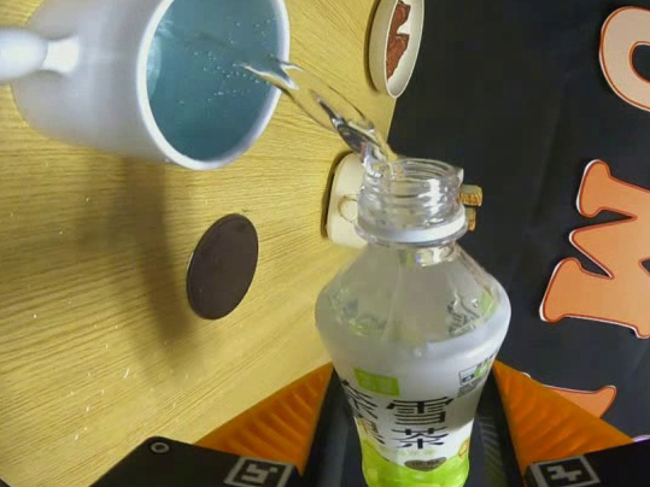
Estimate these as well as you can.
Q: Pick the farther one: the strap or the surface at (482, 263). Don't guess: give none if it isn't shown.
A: none
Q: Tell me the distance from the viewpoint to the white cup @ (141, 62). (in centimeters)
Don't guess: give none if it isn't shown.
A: 8.5cm
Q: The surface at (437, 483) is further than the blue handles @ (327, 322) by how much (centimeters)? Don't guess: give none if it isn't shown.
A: none
